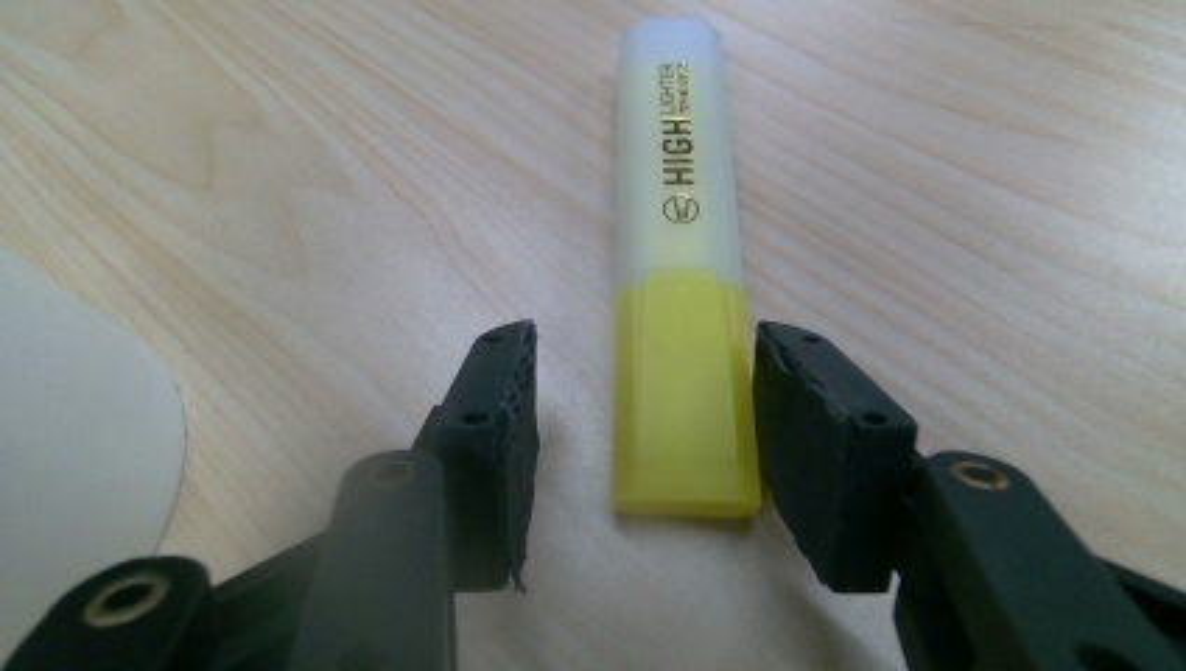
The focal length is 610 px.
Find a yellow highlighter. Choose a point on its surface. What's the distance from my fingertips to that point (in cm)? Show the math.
Where the fingertips would meet: pixel (640, 370), depth: about 11.2 cm
Yellow highlighter: pixel (681, 280), depth: about 11.1 cm
Ahead = object depth - fingertip depth = 11.1 - 11.2 = -0.1 cm
Right of the fingertips: about 0.7 cm
Down from the fingertips: about -1.6 cm
Distance = sqrt(ahead^2 + right^2 + down^2) = sqrt((-0.1)^2 + 0.7^2 + (-1.6)^2) = 1.7 cm
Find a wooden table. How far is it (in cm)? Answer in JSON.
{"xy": [281, 180], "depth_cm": 15.0}
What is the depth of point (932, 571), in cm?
6.4
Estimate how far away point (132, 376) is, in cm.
11.2
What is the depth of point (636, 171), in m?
0.127
